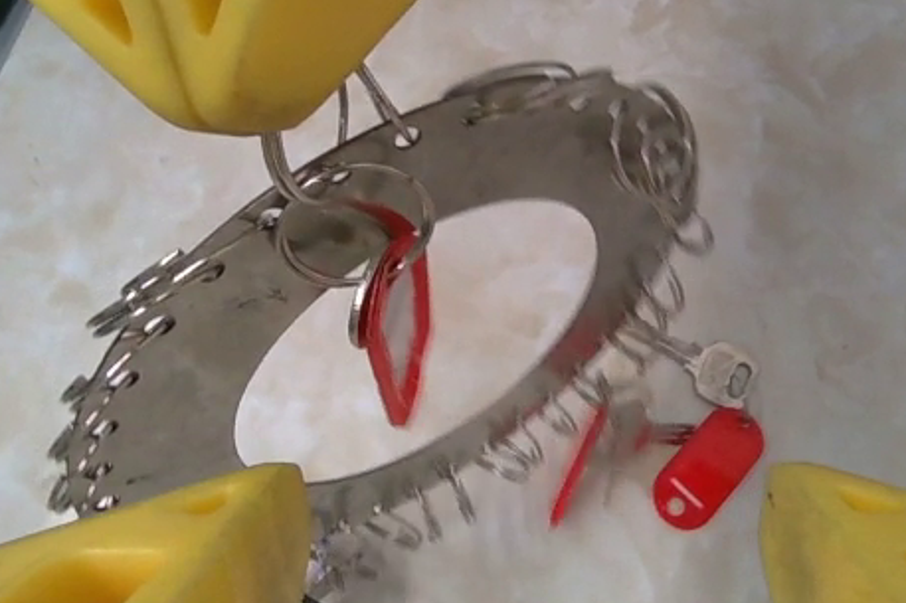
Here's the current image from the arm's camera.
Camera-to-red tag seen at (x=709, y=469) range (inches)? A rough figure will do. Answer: 10 in
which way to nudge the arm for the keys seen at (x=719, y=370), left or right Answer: right
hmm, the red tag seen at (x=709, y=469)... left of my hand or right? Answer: right
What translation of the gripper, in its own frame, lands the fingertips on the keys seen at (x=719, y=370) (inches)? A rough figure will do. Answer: 3 in right, 4 in down, 7 in forward
